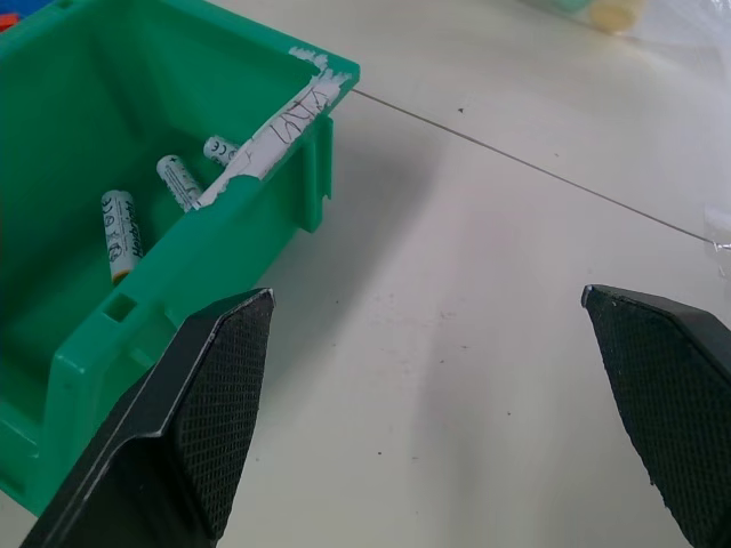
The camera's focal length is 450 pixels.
the spot at pixel <207, 443> further from lens than the spot at pixel <158, 114>
(A) Yes
(B) No
(B)

Estimate the distance that separates the spot at pixel <463, 412> and the spot at pixel <158, 114>.
(A) 230 mm
(B) 755 mm
(C) 1369 mm
(D) 416 mm
(A)

Which lies at the greater depth: the spot at pixel <463, 412> or the spot at pixel <396, 184>?
(A) the spot at pixel <463, 412>
(B) the spot at pixel <396, 184>
(B)

How much distance separates the camera from the spot at pixel <501, 395>?
(A) 215 mm
(B) 105 mm
(A)

Which lies at the greater depth: the spot at pixel <441, 111> or the spot at pixel <505, 299>?
(A) the spot at pixel <441, 111>
(B) the spot at pixel <505, 299>
(A)

how far away is the spot at pixel <505, 299> from the spot at pixel <441, 111>
(A) 97 mm
(B) 145 mm
(B)

How long would a straight line from the spot at pixel <501, 395> to the spot at pixel <207, 443> be?
(A) 326 mm
(B) 178 mm
(C) 598 mm
(B)

